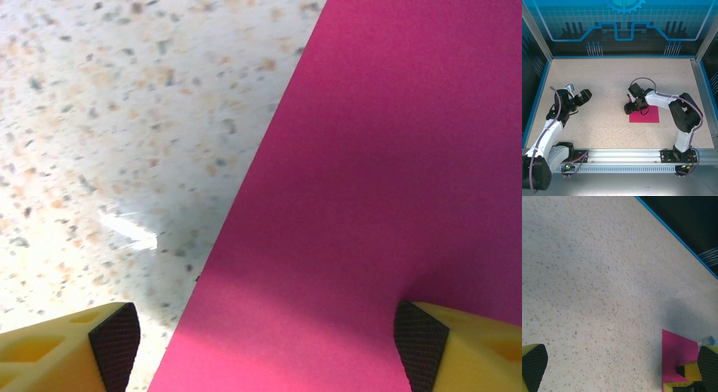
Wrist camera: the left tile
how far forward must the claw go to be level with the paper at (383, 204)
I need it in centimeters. 0.9 cm
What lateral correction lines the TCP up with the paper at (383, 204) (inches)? 1.2 in right
